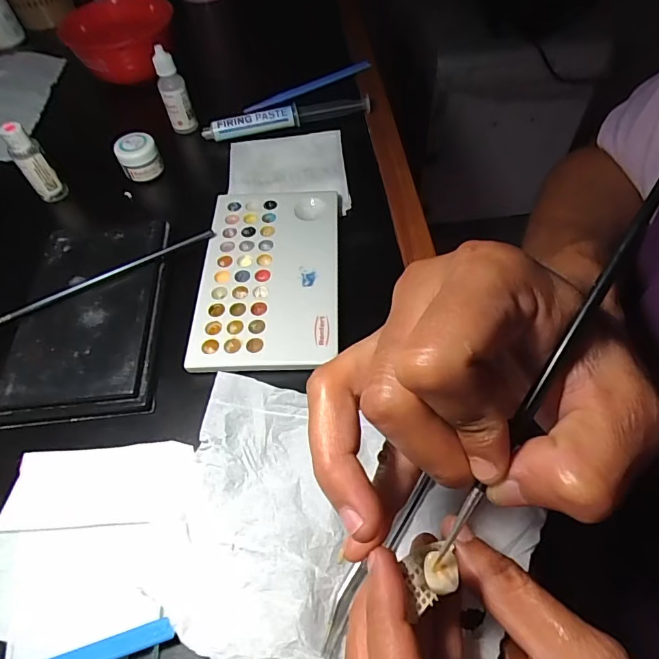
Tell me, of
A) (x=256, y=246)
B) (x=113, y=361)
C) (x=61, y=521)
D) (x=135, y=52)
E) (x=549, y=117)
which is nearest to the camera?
(x=61, y=521)

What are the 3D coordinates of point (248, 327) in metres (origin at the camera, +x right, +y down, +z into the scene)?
(-0.051, -0.001, 0.287)

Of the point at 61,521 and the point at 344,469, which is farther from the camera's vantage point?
the point at 61,521

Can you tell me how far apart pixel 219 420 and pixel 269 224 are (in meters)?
0.152

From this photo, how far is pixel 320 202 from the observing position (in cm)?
34.5

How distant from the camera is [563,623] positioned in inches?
5.93

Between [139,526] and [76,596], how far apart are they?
1.49 inches

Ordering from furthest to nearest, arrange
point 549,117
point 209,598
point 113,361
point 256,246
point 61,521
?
point 549,117 → point 256,246 → point 113,361 → point 61,521 → point 209,598

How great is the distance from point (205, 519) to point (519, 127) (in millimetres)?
1240

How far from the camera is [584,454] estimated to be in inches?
4.92

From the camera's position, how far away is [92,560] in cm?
22.3

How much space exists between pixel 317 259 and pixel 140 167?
0.576 feet

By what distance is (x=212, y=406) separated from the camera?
0.840 feet

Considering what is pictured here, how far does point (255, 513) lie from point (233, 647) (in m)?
0.053

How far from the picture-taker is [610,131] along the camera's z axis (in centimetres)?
31.6

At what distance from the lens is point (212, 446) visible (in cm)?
24.2

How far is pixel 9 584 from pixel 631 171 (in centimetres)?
42.0

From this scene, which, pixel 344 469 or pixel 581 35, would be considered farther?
pixel 581 35

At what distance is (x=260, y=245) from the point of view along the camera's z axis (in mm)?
324

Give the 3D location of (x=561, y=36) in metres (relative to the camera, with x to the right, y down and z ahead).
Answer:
(0.517, -0.652, 1.020)

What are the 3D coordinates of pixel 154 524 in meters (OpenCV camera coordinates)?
(-0.088, 0.098, 0.230)

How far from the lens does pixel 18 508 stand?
0.237 meters
